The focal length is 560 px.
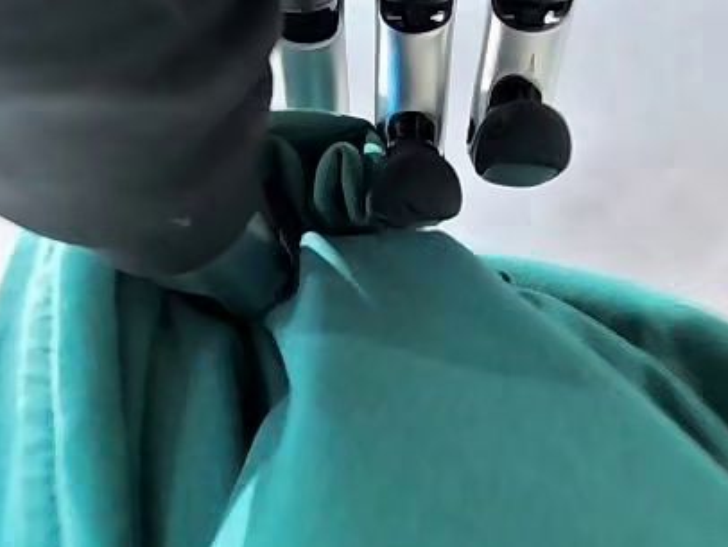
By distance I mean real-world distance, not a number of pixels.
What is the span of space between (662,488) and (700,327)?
4.6 centimetres

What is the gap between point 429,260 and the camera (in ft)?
0.32

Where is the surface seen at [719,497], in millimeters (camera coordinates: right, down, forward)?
(45, 28, 71)

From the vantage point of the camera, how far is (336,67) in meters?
0.12

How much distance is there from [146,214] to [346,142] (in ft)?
0.17

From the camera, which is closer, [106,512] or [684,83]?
[106,512]

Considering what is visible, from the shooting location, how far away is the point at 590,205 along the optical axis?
44.5 centimetres

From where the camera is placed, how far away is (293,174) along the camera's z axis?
0.11 meters

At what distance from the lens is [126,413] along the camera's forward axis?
0.08 m

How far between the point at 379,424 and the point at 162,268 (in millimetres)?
37

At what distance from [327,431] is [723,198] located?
0.42m

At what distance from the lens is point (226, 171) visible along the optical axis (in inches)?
2.69

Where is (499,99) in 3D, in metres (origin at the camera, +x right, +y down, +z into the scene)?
(0.027, -0.035, 0.116)

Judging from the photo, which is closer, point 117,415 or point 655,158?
point 117,415

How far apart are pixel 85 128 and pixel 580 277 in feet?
0.32

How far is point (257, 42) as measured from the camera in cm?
6.0

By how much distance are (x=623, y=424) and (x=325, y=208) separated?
6.1cm

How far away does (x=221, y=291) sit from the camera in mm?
89

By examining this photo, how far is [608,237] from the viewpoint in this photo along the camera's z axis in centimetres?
44.5

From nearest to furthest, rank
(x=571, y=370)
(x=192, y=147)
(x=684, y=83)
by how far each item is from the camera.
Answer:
(x=192, y=147) < (x=571, y=370) < (x=684, y=83)

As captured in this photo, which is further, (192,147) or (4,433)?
(4,433)

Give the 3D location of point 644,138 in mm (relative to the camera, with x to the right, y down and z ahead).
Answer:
(202, -97, 412)

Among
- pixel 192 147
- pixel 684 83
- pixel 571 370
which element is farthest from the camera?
pixel 684 83
